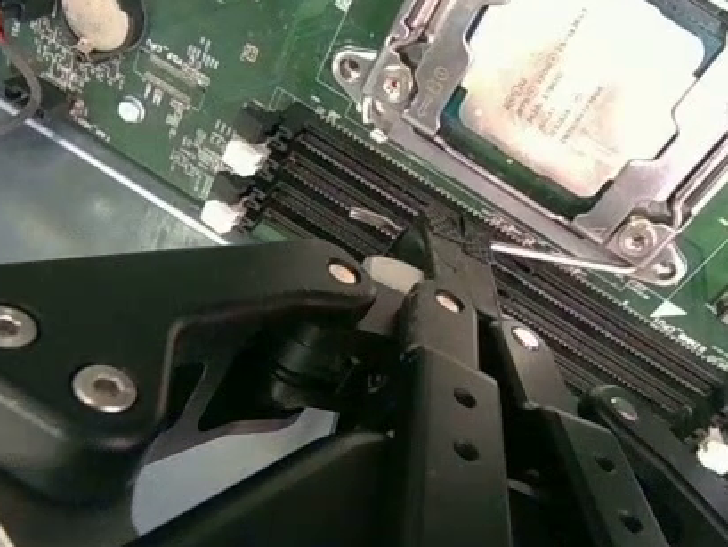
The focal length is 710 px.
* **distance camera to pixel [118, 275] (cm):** 9
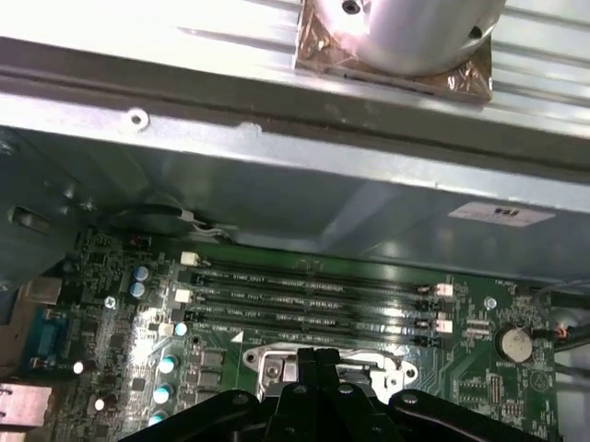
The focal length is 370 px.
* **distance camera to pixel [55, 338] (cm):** 19
